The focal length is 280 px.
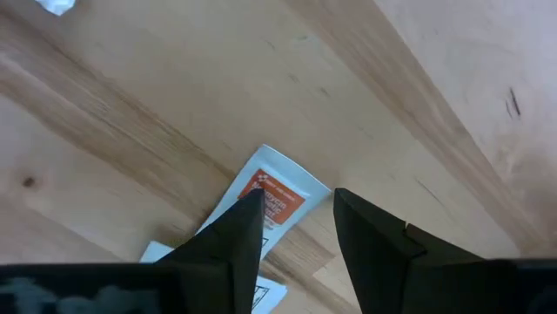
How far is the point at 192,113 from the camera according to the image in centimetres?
9.3

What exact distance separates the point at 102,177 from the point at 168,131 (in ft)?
0.10

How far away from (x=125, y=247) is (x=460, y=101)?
136 mm

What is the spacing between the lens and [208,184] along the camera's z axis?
10.3 cm

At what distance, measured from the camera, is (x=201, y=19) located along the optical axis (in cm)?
8.2

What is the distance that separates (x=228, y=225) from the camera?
7.6cm

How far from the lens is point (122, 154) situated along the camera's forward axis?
0.314 feet

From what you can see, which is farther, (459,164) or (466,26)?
(459,164)

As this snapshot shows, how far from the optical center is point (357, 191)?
111mm

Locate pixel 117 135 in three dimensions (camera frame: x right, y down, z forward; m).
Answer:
(-0.053, -0.006, 0.093)

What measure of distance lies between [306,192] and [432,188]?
0.170 ft

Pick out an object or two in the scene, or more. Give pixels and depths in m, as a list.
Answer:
- orange label [278,194]: 0.108 m

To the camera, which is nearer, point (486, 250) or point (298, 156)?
point (298, 156)

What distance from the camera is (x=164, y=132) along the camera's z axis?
0.09 m

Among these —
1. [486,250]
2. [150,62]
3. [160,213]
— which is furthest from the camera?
[486,250]

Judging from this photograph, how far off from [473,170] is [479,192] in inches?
0.47

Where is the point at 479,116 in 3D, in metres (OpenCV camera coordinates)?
(0.074, -0.014, 0.103)

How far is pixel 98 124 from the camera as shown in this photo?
0.299 feet
